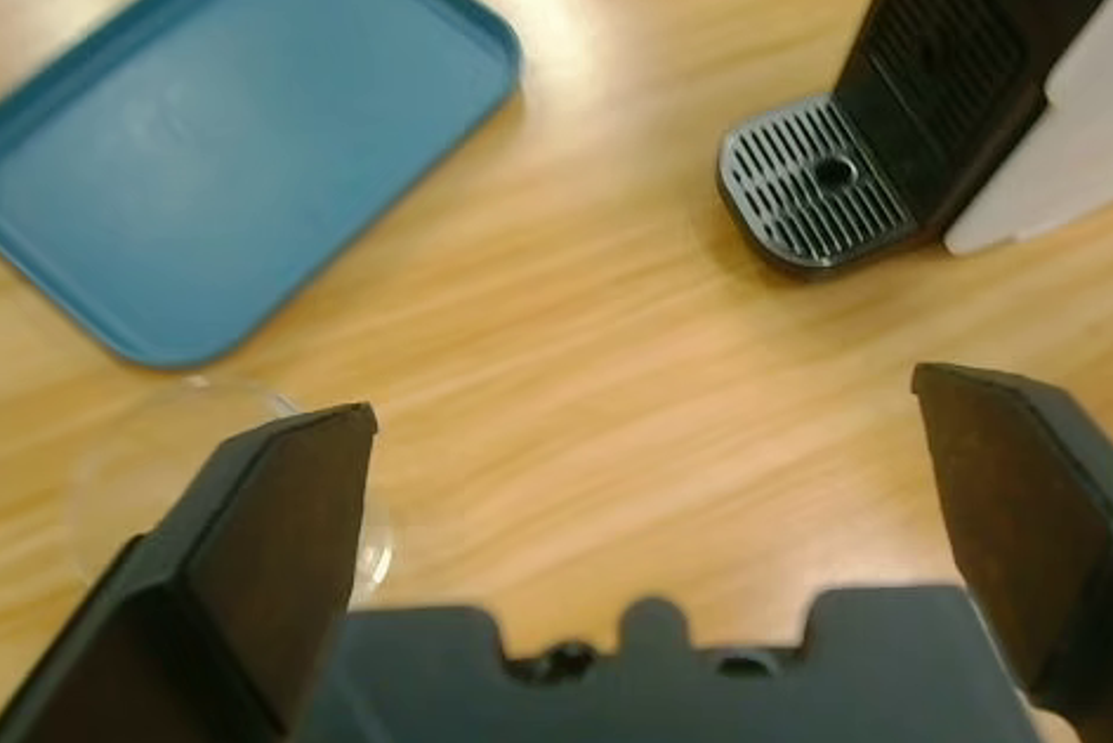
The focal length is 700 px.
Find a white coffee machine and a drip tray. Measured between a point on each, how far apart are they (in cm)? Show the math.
White coffee machine: pixel (1090, 12), depth ≈ 21.2 cm
Drip tray: pixel (807, 189), depth ≈ 32.3 cm
Offset in the image plane ≈ 6.1 cm
Depth offset = 32.3 − 21.2 = 11.1 cm
Total distance = √(offset in the image plane² + depth offset²) = √(6.1² + 11.1²) = 12.7 cm
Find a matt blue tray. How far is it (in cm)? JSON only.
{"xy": [199, 154], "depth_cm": 32.3}
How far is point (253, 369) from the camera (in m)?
0.300
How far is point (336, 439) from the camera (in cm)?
10.6
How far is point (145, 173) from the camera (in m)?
0.317
